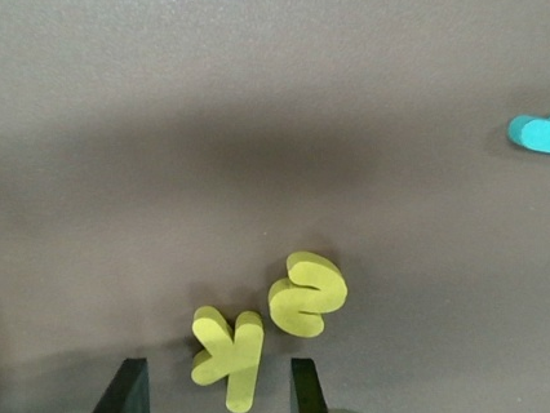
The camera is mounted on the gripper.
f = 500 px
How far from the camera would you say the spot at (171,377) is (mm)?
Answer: Around 163 mm
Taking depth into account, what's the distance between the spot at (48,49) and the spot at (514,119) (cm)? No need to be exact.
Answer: Around 13 cm
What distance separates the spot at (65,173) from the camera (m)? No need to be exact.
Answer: Around 0.14 m
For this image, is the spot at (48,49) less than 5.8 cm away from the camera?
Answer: No
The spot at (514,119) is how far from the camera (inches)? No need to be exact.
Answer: Around 6 in
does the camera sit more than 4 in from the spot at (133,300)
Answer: Yes
